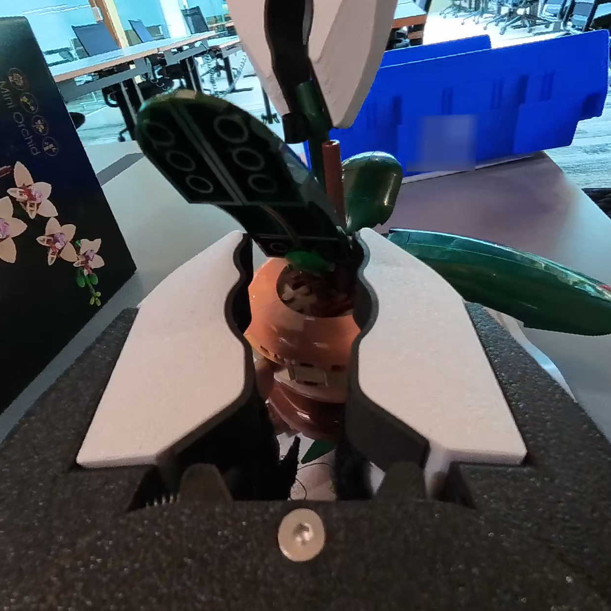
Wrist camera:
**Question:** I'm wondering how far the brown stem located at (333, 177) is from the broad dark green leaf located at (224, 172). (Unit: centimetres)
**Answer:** 4.8 centimetres

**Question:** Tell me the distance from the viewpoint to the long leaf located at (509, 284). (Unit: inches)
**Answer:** 5.2 inches

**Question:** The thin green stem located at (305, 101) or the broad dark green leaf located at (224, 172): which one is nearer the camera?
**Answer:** the broad dark green leaf

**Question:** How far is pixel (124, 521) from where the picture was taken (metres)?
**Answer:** 0.055 metres

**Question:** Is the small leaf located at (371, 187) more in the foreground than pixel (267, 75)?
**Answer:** no

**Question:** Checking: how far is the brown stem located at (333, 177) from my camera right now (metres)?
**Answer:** 0.124 metres

